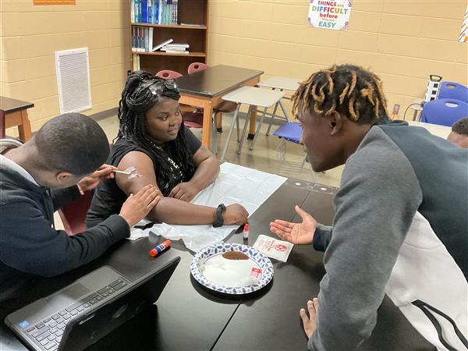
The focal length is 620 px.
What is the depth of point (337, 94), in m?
1.673
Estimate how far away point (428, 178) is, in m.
1.533
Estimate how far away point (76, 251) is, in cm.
180.3
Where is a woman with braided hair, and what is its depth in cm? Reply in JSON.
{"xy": [160, 158], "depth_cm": 240.9}
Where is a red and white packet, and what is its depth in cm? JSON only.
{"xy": [274, 247], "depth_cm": 201.6}
